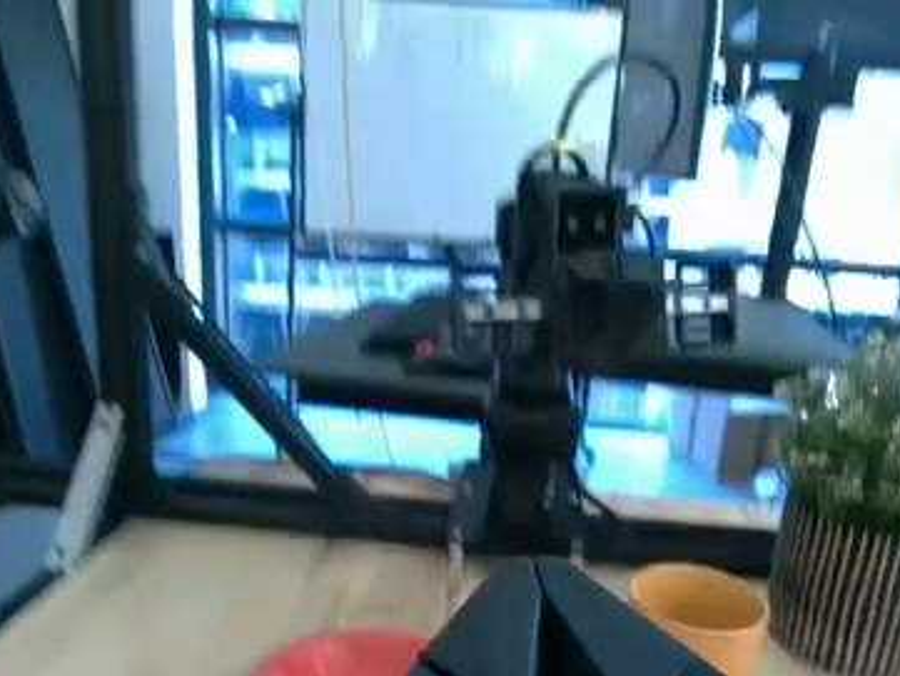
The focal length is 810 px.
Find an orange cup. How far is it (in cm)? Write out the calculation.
Pixel: (694, 599)
Opposite edges: (648, 567), (762, 647)
Apparent size = sqrt((762 - 648)^2 + (647 - 567)^2) = 139 px
Actual size: about 8.0 cm
Depth = focal length * actual size / apparent size = 810 * 8.0 / 139 = 46.6 cm
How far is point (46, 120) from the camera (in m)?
2.674
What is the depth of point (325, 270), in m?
3.262
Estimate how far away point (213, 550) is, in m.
0.699
